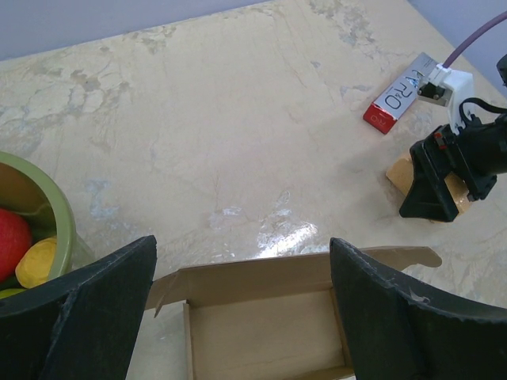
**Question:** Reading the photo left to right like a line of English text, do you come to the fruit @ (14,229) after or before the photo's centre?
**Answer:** before

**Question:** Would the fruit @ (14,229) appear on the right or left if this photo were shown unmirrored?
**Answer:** left

